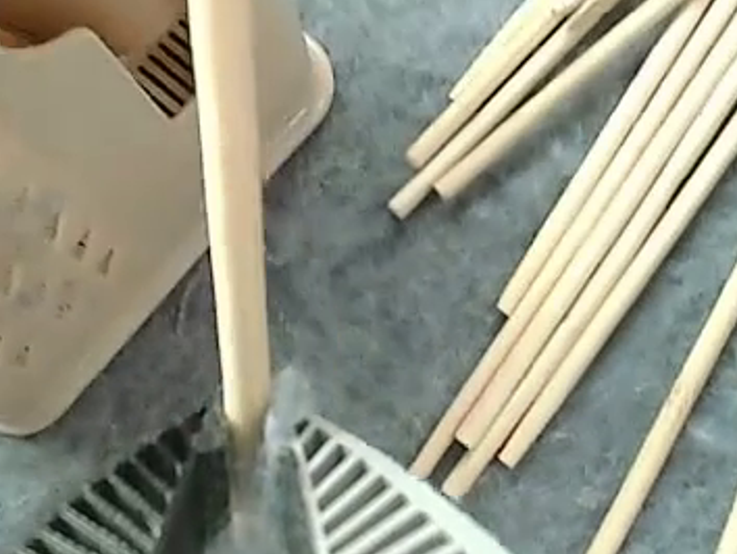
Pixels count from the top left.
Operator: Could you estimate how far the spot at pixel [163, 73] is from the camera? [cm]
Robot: Around 20.5 cm.
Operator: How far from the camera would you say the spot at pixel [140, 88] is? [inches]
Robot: I'd say 7.7 in.
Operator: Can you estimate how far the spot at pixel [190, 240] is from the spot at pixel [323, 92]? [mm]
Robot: Best guess: 56 mm.
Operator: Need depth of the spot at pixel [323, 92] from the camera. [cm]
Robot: Around 26.5 cm.
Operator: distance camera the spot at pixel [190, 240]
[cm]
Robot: Estimated at 25.6 cm.
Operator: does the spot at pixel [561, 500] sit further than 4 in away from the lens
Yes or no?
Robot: Yes
